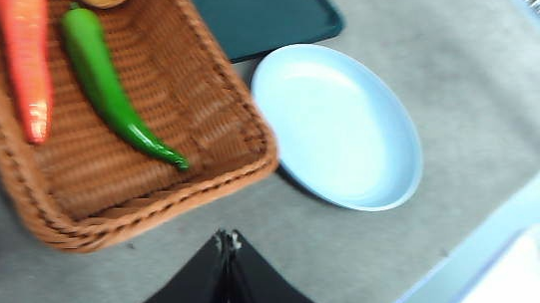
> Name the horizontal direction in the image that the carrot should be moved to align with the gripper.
right
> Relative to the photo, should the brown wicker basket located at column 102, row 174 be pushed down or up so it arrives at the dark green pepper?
up
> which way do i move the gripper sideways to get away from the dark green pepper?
right
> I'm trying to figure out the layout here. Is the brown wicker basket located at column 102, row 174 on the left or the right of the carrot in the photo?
right
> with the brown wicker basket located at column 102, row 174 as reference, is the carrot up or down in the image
up
